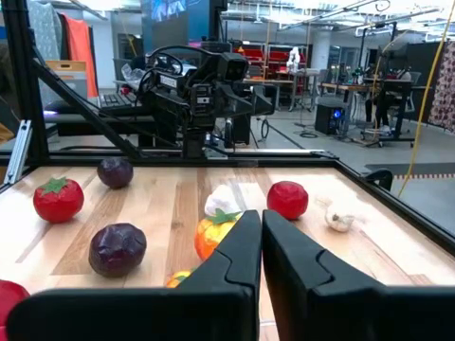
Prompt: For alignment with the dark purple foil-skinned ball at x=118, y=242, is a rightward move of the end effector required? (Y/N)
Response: N

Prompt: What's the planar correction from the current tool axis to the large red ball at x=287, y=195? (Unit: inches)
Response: 3.1 in right and 6.1 in down

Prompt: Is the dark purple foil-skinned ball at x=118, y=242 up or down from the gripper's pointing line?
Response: down

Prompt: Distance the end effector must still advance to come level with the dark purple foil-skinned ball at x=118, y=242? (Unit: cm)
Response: 21.2 cm

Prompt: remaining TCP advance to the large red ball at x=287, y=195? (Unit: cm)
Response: 36.2 cm

